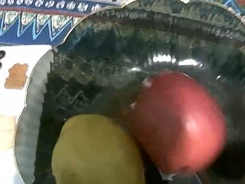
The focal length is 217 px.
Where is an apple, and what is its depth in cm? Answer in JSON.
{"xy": [180, 122], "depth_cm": 12.3}
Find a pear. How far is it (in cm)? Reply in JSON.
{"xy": [98, 166], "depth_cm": 12.4}
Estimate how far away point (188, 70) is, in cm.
19.7
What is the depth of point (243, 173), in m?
0.171
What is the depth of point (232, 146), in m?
0.180
